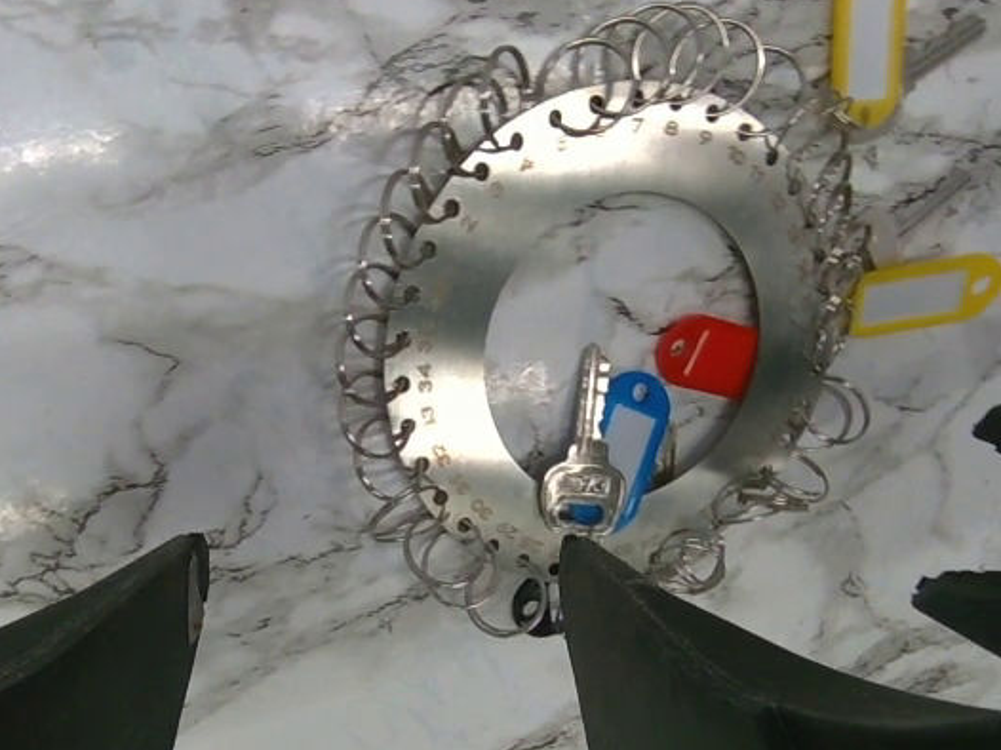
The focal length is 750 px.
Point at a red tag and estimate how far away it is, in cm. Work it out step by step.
Location: (705, 353)
Edges: (696, 388), (714, 318)
Size in pixels = √((714 − 696)² + (388 − 318)²) = 72 px
True size ≈ 2.1 cm
Depth = focal length × true size ÷ size in pixels = 750 × 2.1 ÷ 72 = 21.9 cm
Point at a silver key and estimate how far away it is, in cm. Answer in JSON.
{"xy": [583, 492], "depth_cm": 21.6}
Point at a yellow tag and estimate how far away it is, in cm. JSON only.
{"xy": [937, 292], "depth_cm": 22.8}
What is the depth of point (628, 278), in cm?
20.7
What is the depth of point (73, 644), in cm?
9.2
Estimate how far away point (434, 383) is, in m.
0.197
